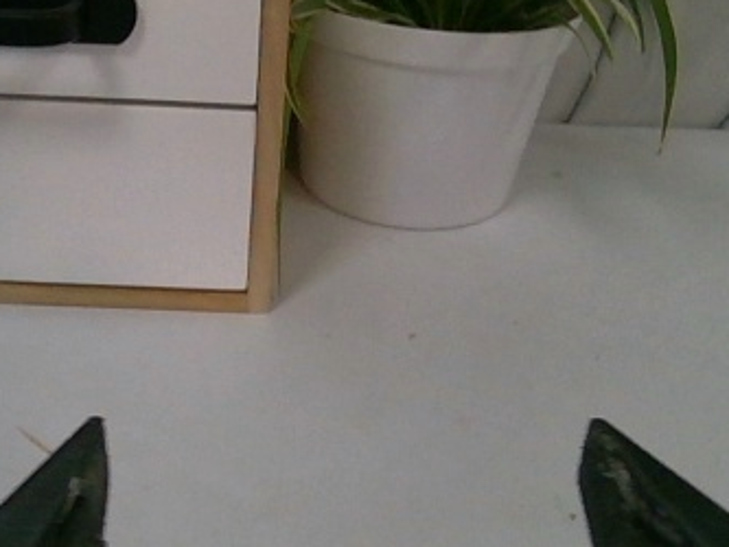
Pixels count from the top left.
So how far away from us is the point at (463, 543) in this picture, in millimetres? about 350 millimetres
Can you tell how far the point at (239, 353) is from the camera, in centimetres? about 43.0 centimetres
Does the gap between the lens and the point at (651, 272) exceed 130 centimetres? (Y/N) N
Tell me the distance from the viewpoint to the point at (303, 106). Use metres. about 0.532 metres
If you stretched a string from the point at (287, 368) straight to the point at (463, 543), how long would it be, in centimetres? about 12.2 centimetres
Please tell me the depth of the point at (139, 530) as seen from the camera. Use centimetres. about 33.3 centimetres
